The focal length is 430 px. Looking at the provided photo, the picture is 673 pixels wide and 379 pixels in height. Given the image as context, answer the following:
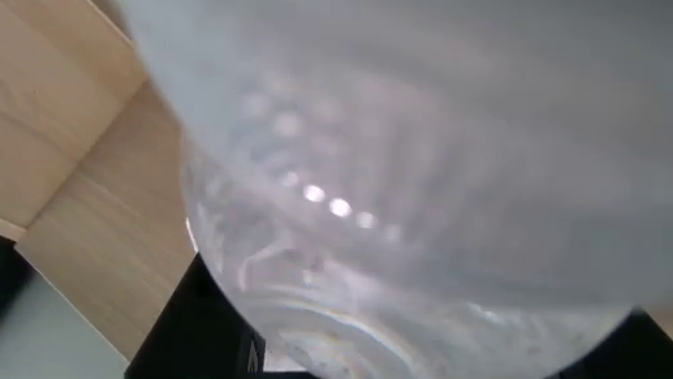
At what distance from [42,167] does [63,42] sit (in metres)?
0.18

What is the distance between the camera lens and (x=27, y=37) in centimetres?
53.9

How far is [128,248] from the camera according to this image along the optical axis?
520 millimetres

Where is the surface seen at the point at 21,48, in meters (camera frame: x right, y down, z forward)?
(-0.401, -0.179, 0.538)

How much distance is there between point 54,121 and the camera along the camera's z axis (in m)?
0.59

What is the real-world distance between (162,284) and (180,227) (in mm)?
71

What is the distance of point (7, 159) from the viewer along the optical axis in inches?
22.29

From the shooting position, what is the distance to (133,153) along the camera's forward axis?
2.009 ft

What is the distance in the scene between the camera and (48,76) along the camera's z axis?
0.57 m

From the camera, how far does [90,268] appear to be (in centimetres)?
52.2

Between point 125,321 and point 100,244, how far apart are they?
0.413 feet

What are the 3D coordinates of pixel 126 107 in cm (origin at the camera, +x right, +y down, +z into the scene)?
(-32.9, -12.9, 66.7)

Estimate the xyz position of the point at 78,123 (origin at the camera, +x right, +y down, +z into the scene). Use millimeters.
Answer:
(-378, -97, 621)

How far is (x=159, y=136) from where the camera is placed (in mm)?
613

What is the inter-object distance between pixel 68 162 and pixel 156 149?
149 mm

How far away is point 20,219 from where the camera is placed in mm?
604
